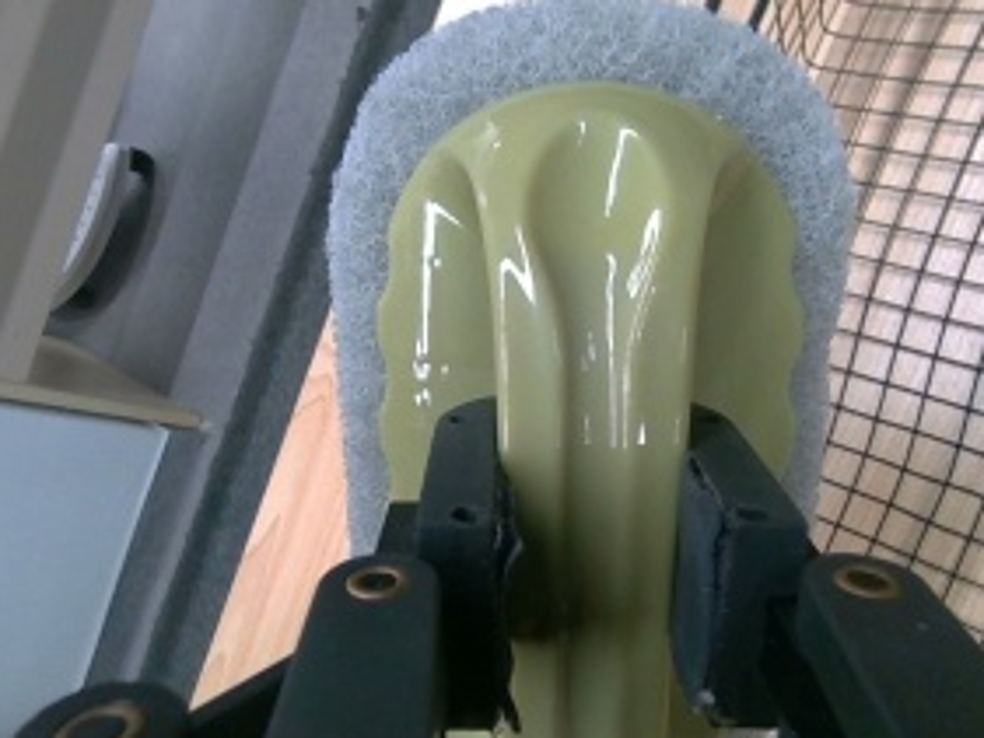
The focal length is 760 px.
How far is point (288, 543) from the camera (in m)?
0.403
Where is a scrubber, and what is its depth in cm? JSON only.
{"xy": [590, 204], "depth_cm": 8.6}
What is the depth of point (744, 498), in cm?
8.0
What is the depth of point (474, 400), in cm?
10.7
